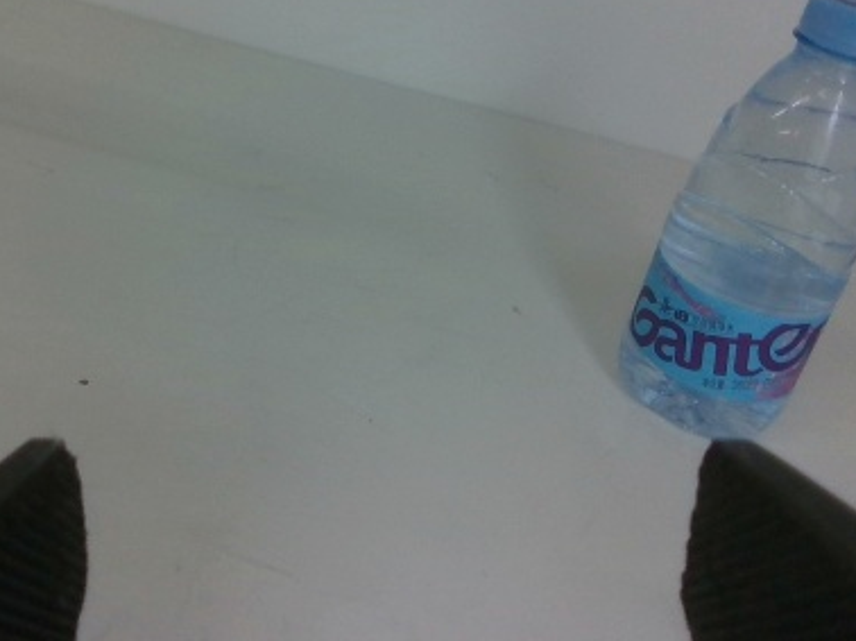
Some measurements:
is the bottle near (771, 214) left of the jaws No.
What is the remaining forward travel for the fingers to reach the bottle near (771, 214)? 22.8 centimeters forward.
